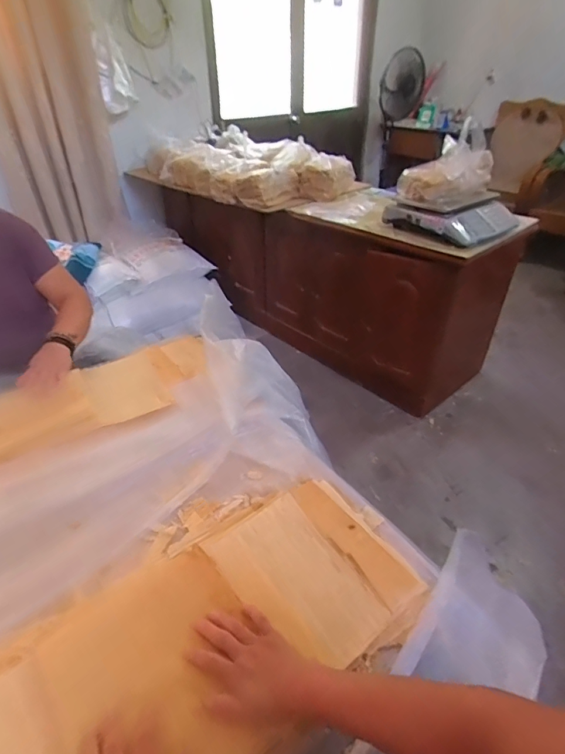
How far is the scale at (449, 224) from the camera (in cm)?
150.9
